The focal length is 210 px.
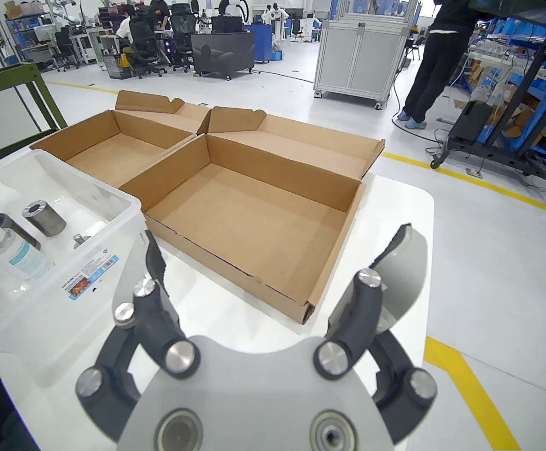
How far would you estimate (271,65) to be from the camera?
3715 millimetres

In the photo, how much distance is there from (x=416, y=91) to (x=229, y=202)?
2247 mm

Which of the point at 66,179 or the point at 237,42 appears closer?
the point at 66,179

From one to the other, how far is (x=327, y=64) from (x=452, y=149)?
1.624 m

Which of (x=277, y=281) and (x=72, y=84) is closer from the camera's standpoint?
(x=277, y=281)

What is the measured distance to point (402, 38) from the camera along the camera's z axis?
1.798 metres

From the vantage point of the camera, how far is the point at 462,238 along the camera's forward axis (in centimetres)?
101.4

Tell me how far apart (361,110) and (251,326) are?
2627mm

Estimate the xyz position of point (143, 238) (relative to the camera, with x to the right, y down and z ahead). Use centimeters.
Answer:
(-6.4, 1.2, 10.4)

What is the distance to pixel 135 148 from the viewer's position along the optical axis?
0.508 meters

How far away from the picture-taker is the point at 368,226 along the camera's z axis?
1.092ft

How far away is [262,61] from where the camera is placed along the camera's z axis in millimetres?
3796

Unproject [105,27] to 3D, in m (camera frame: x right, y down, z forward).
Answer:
(-2.795, -3.299, 3.191)

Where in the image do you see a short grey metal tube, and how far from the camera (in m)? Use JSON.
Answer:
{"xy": [44, 217], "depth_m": 0.305}

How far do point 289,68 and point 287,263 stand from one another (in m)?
4.352

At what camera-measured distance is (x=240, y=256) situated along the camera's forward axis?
0.298m

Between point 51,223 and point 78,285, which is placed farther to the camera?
point 51,223

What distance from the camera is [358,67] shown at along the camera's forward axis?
2.120 metres
